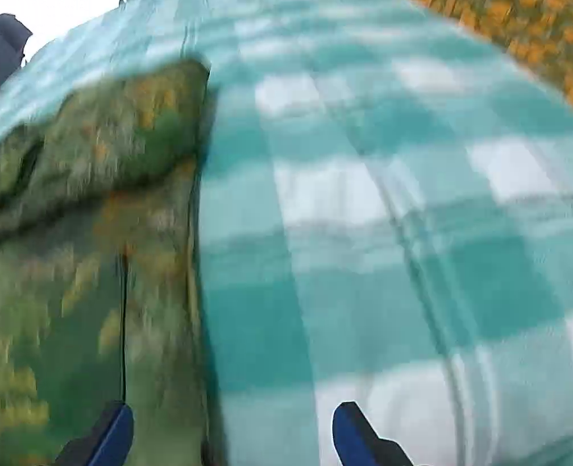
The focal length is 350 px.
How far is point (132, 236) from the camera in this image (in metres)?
0.23

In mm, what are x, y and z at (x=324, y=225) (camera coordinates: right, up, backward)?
(26, 6, -240)

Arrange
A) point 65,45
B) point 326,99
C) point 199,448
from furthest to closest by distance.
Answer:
1. point 65,45
2. point 326,99
3. point 199,448

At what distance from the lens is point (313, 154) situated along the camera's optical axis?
0.29 m

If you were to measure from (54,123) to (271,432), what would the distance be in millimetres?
486

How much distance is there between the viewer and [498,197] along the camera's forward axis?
238 millimetres

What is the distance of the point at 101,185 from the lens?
0.27 m

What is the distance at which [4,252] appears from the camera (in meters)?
0.26

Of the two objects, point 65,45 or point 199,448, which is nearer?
point 199,448

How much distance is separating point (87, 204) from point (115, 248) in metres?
0.08

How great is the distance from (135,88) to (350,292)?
347 mm

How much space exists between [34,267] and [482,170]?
378 millimetres

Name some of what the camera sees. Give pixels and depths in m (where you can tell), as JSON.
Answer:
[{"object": "orange floral quilt", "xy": [551, 19]}, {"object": "bedspread", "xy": [406, 229], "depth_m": 0.230}, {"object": "jacket", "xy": [39, 287], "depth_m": 0.221}]

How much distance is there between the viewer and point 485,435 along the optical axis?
0.476 feet

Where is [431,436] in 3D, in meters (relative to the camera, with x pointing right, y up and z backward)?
(0.080, -0.099, -0.149)

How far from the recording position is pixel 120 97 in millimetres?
374

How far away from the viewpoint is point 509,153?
0.881ft

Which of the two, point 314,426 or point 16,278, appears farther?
point 16,278
